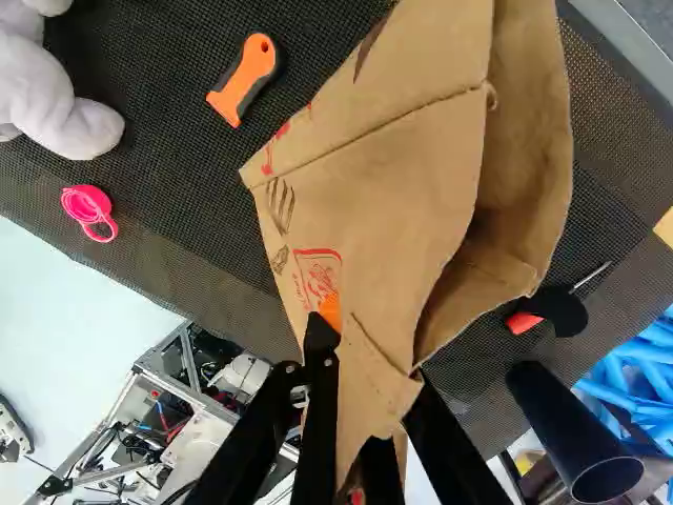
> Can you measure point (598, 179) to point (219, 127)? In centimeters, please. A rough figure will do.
About 51cm apart.
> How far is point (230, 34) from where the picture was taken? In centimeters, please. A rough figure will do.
I'd estimate 29cm.
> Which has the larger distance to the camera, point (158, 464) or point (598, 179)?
Farther: point (158, 464)
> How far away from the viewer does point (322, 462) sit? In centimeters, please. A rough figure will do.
Close to 9cm.
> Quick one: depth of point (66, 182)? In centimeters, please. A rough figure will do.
Looks like 35cm.
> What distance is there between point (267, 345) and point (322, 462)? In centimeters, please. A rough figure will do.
Somewhere around 38cm.
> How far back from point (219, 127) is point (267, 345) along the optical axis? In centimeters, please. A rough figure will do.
Point (267, 345) is 12cm farther back.
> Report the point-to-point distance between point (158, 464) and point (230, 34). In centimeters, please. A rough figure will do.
approx 98cm
